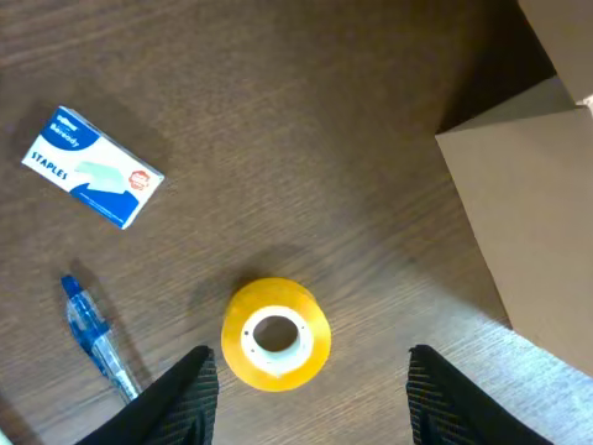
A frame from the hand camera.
What's the distance to the surface at (x=544, y=183) from the camera position (inches)?
about 6.1 inches
Are the camera and the surface at (x=6, y=231) separated by more than 12 inches?
no
Using depth, how far is the surface at (x=542, y=89) from the surface at (x=110, y=231) (inches)?
about 8.9 inches
From this vantage point, how far off is the surface at (x=110, y=231) (inches)?
about 8.0 inches
Depth reading at the surface at (x=542, y=89) (inches)?
about 7.5 inches
Is distance camera to the surface at (x=183, y=231) smaller than 20 inches?
yes
Find the distance between the surface at (x=183, y=231) and the surface at (x=544, y=183). (in inches)
about 6.6 inches
Please give distance of the surface at (x=106, y=228) from the surface at (x=6, y=231). (in inches)
about 1.8 inches
